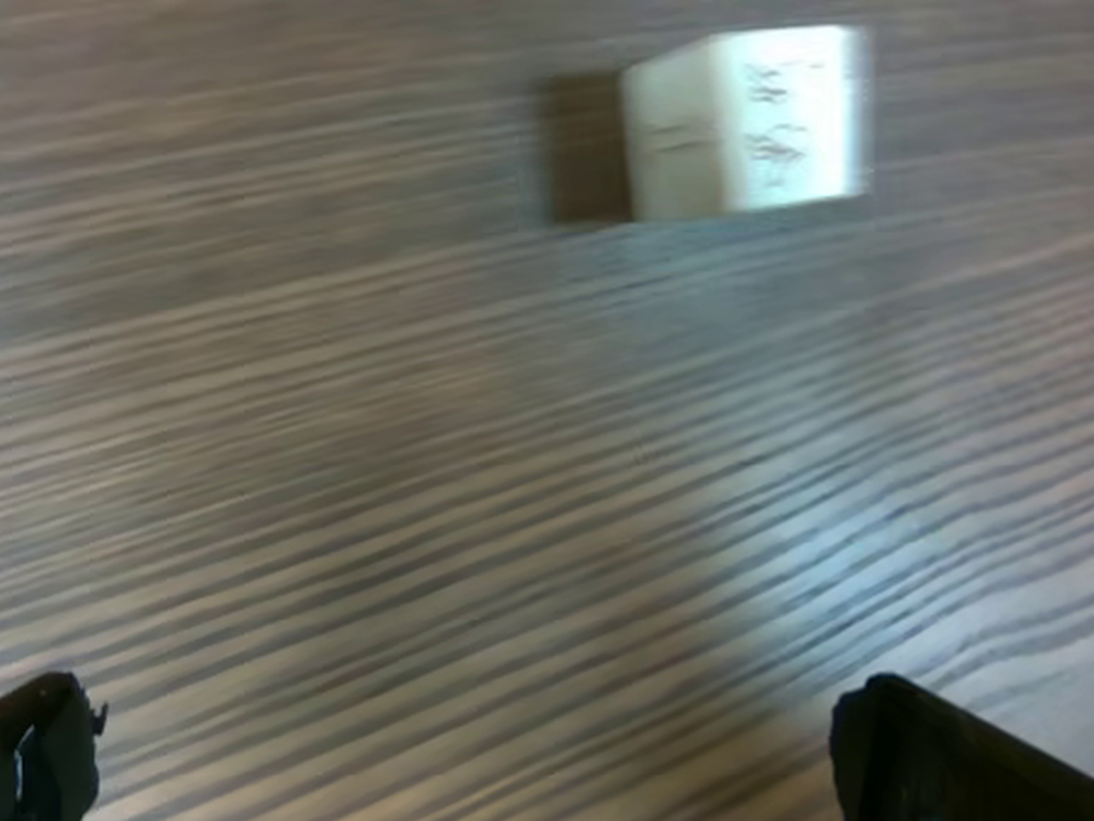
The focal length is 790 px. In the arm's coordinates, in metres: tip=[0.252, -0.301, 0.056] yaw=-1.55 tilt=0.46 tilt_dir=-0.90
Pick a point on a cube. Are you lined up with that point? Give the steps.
Cube: at (744, 110)
Going straight down, the gripper lands at: (355, 551)
Offset right in the picture ≈ 0.063 m
Offset up in the picture ≈ 0.082 m
Picture right, in the arm's axes = (cos(yaw), sin(yaw)) = (cos(-1.55), sin(-1.55)) = (0.021, -1.000)
Picture up, in the arm's axes = (-sin(yaw), cos(yaw)) = (1.000, 0.021)
Move = offset right × picture right + offset up × picture up = 0.063 × (0.021, -1.000) + 0.082 × (1.000, 0.021) = (0.083, -0.061) m
Goal = tip + move = (0.252, -0.301) + (0.083, -0.061) = (0.335, -0.362) m
Length of the move = √(0.083² + (-0.061)²) = 0.103 m
Lined up (within 0.02 m)? 0.103 ≥ 0.02, so no
